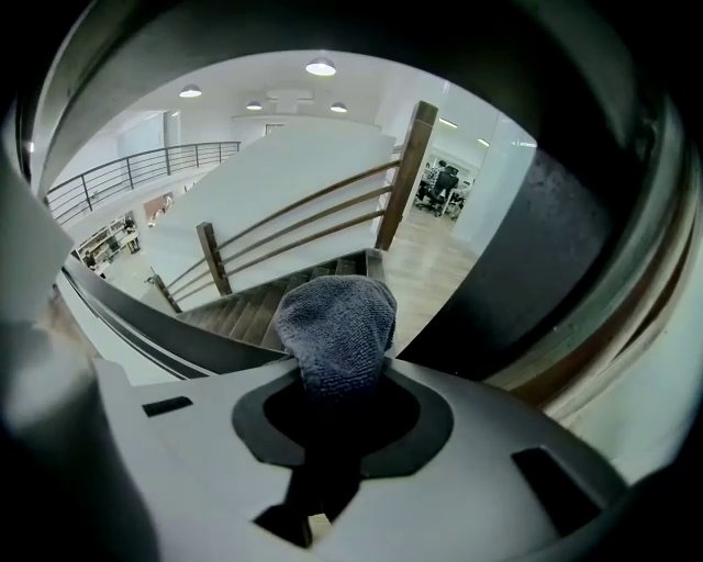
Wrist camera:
d(the blue-grey cloth at (338,319), the rail at (316,205)): 1.50m.
the spot at (382,224) to the wooden post at (404,177) dist: 0.43m.
the spot at (242,144) distance from the spot at (256,205): 7.19m.
depth to the wooden post at (404,177): 1.12m.
the spot at (242,305) camera depth: 1.75m.
the spot at (207,221) z distance from camera: 1.55m.
